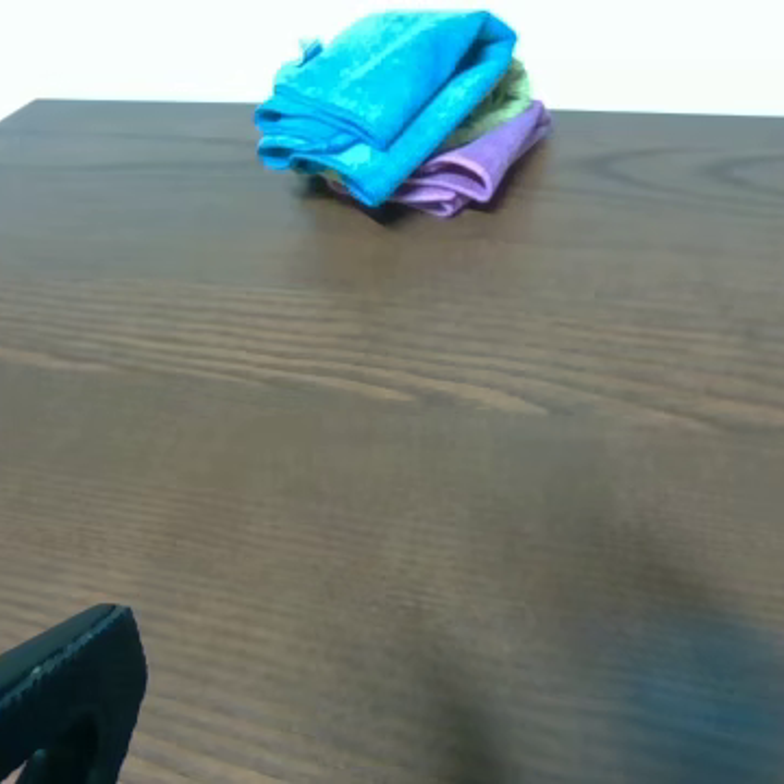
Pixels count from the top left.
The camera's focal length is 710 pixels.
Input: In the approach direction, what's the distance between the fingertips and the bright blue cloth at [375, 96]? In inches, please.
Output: 14.3
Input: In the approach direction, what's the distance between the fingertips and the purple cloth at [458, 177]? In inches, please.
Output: 15.2
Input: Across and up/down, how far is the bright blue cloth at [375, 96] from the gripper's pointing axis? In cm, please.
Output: 4.8 left; 4.7 up
